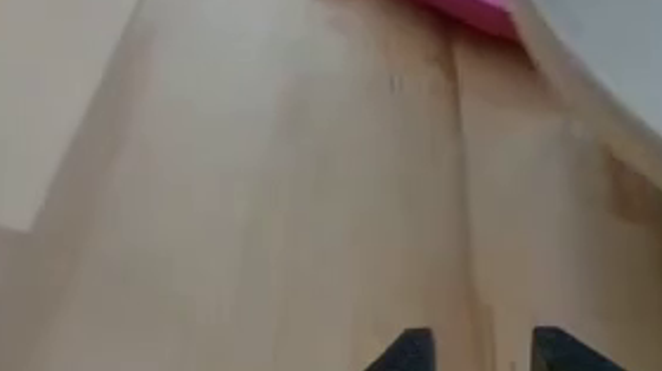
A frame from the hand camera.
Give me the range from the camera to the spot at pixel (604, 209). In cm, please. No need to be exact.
32 cm
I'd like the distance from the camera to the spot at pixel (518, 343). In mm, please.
247 mm
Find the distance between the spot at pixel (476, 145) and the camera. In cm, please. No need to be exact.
32 cm
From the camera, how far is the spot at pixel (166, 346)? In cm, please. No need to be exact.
21 cm
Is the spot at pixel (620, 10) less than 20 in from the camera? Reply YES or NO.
YES
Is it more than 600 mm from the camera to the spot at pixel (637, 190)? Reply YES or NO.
NO
